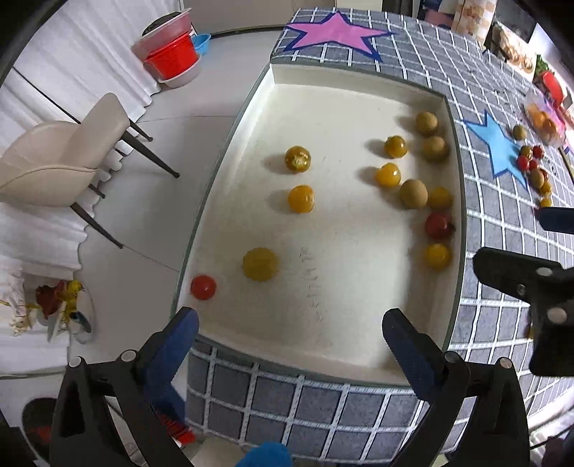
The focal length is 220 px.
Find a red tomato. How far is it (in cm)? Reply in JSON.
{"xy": [204, 286], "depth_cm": 16.8}
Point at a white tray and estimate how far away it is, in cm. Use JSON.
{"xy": [351, 263], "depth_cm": 17.0}
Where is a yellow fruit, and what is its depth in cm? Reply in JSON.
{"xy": [387, 175], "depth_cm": 16.6}
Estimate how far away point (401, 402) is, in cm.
14.1
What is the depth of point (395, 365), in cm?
15.0
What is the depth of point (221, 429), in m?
0.15
